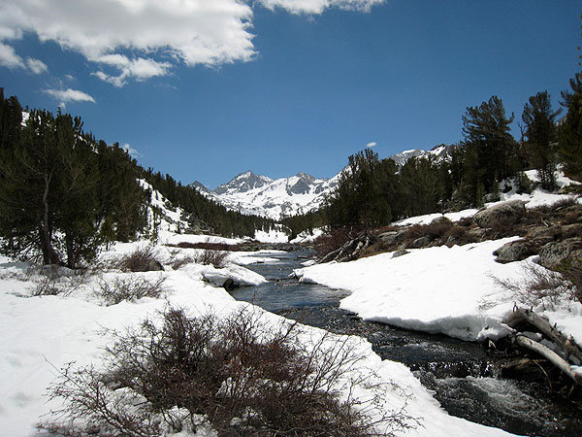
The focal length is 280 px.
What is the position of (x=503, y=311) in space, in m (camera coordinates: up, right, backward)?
(-2.37, 5.45, -7.20)

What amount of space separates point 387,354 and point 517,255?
21.5ft

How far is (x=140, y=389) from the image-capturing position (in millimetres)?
3201

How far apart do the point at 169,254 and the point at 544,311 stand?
23239 mm

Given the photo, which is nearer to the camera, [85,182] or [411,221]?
[85,182]

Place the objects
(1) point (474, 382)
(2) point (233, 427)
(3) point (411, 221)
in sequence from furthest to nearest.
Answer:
(3) point (411, 221) → (1) point (474, 382) → (2) point (233, 427)

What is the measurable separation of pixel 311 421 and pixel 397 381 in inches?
126

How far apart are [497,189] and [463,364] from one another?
32.2 m

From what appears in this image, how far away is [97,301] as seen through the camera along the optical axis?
25.6 ft

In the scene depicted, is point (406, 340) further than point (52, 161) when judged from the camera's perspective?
No

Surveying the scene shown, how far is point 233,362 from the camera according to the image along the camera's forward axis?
3.17m

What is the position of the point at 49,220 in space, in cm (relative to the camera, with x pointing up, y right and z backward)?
(-10, -964, -1123)

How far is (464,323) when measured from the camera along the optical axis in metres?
7.86

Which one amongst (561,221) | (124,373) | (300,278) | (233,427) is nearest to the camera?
(233,427)

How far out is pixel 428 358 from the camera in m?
6.80

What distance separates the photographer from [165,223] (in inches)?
2372

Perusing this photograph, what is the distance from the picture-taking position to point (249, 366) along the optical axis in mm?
3238

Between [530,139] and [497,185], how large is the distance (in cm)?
737

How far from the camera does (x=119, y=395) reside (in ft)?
10.3

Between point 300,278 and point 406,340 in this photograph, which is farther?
point 300,278

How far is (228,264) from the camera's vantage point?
2175 centimetres

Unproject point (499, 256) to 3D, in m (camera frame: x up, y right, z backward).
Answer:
(-1.43, 7.79, -10.52)

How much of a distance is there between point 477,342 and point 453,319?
78 cm
